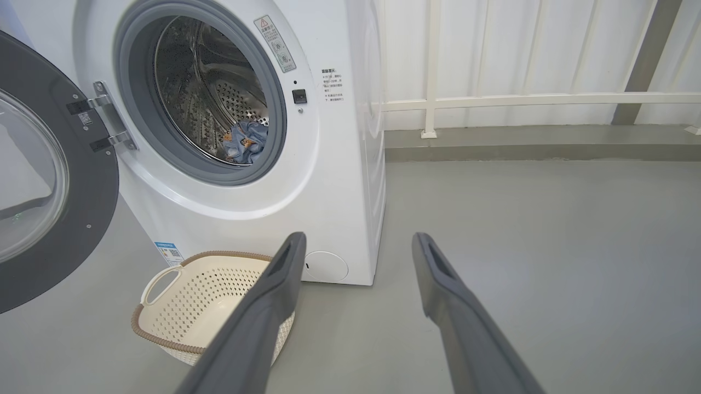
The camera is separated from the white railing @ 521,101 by 92.7cm.
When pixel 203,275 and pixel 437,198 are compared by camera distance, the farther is pixel 437,198.
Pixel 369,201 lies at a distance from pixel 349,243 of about 9.3cm.
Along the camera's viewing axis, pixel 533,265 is 61.1cm out.
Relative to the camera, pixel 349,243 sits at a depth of 53.4cm.
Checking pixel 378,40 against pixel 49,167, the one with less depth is pixel 49,167.
